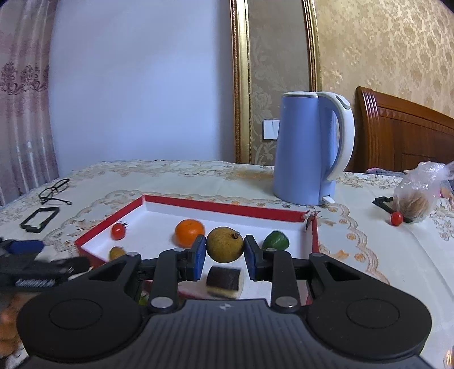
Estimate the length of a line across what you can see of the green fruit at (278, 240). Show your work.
Actual size ~ 3.5 cm
Edge pixels: (262, 242), (288, 239)
Apparent size = sqrt((288 - 262)**2 + (242 - 239)**2) = 26 px
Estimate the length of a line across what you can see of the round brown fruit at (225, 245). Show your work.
Actual size ~ 2.4 cm
Edge pixels: (225, 226), (225, 263)
Apparent size = 263 - 226 = 37 px
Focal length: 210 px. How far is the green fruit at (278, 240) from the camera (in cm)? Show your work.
Distance from the camera = focal length * actual size / apparent size = 210 * 3.5 / 26 = 28.3 cm
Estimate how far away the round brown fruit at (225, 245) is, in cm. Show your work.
Distance from the camera = focal length * actual size / apparent size = 210 * 2.4 / 37 = 13.6 cm
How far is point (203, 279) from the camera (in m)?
0.237
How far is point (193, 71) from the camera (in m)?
0.935
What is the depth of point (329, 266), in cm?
7.7
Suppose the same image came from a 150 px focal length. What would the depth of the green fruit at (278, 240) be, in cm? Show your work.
Distance from the camera = focal length * actual size / apparent size = 150 * 3.5 / 26 = 20.2 cm
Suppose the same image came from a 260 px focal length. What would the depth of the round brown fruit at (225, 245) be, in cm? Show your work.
Distance from the camera = focal length * actual size / apparent size = 260 * 2.4 / 37 = 16.9 cm
